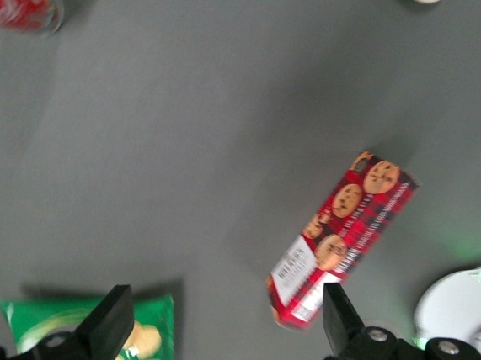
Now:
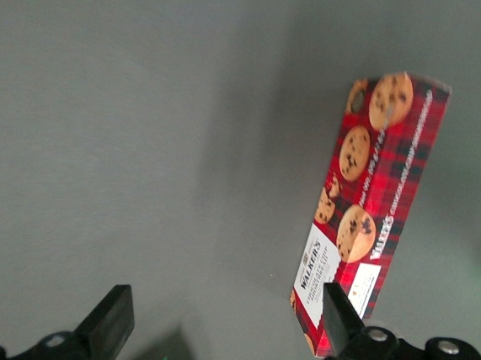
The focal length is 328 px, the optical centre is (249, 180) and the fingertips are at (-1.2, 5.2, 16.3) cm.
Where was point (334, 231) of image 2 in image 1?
[315, 246]
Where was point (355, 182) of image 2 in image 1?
[341, 220]
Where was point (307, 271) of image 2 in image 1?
[286, 266]
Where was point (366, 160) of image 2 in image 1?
[354, 208]
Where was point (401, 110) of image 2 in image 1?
[386, 186]
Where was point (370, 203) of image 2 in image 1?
[347, 236]
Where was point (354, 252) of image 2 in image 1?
[327, 265]
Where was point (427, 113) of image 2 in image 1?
[401, 194]
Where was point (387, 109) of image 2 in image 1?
[377, 182]
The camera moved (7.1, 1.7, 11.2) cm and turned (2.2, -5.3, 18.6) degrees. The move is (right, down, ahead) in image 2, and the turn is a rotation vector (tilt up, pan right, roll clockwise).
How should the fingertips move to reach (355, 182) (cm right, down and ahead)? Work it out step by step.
Match in image 1: (341, 220)
Lens distortion: small
With the camera's turn undone = (341, 220) rotated by (-2.2, 5.3, -18.6) degrees = (385, 196)
Disparity in x = 385 - 355 = 30 px
Pixels from centre = 385 - 249 = 136 px
Depth = (focal length · move right - pixels from centre · move ahead) / disparity = (328 · 7.1 - 136 · 11.2) / 30 = (2328.8 - 1523.2) / 30 = 805.6 / 30 = 26.9 cm
Right of the camera = (x - centre x) · depth / focal length = (355 - 249) · 26.9 / 328 = 8.7 cm
Down from the camera = (y - centre y) · depth / focal length = (182 - 180) · 26.9 / 328 = 0.2 cm
From the fingertips = (right, down, depth) - fingertips = (8.7, 0.2, 26.9) - (-1.2, 5.2, 16.3) = (9.9, -5.0, 10.6) cm
Would closing now pinch that exact spot? no
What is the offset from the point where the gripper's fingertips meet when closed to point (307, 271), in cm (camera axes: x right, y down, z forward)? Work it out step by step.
Match in image 1: (286, 266)
Lens distortion: small
With the camera's turn undone = (286, 266) rotated by (-2.2, 5.3, -18.6) degrees = (346, 259)
Disparity in x = 346 - 307 = 39 px
Pixels from centre = 346 - 249 = 97 px
Depth = (focal length · move right - pixels from centre · move ahead) / disparity = (328 · 7.1 - 97 · 11.2) / 39 = (2328.8 - 1086.4) / 39 = 1242.4 / 39 = 31.9 cm
Right of the camera = (x - centre x) · depth / focal length = (307 - 249) · 31.9 / 328 = 5.6 cm
Down from the camera = (y - centre y) · depth / focal length = (271 - 180) · 31.9 / 328 = 8.9 cm
From the fingertips = (right, down, depth) - fingertips = (5.6, 8.9, 31.9) - (-1.2, 5.2, 16.3) = (6.8, 3.7, 15.6) cm
Would closing now pinch that exact spot? no
